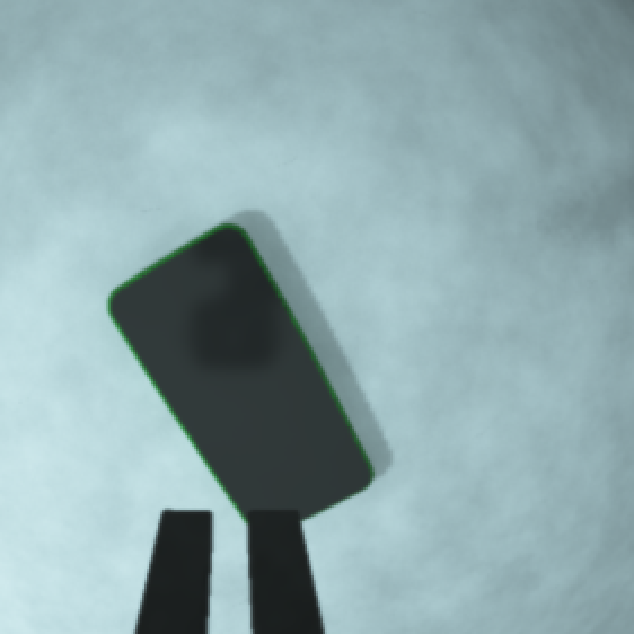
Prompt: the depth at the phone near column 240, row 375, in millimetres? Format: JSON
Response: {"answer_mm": 190}

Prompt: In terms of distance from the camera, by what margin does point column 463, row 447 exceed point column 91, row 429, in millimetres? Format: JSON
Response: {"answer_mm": 35}

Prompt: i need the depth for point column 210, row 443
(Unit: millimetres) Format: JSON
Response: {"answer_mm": 193}

